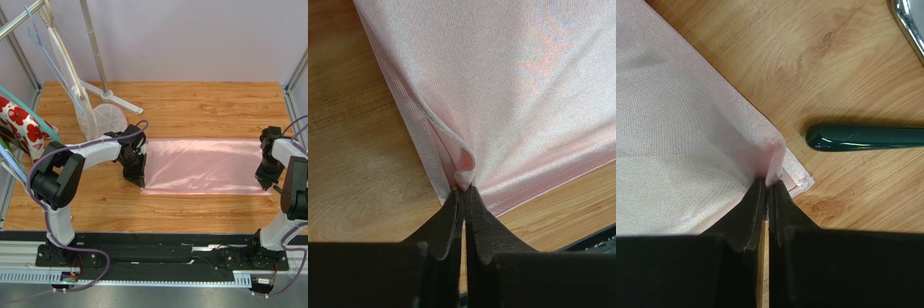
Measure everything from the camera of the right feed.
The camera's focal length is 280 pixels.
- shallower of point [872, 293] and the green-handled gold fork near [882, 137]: point [872, 293]
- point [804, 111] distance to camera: 130 mm
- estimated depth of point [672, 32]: 96 mm
